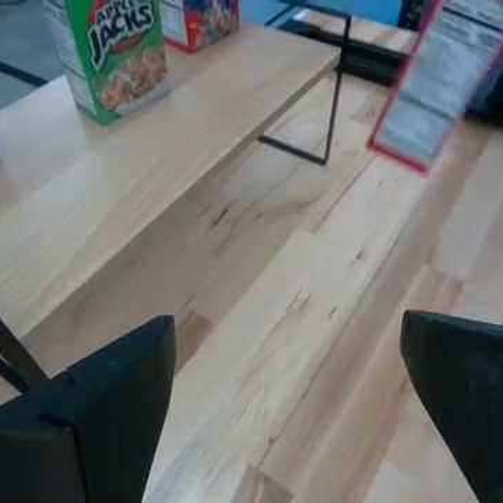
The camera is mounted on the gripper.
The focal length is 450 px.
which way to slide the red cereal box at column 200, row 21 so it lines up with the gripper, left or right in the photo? right
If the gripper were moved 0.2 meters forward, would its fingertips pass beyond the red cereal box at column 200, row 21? no
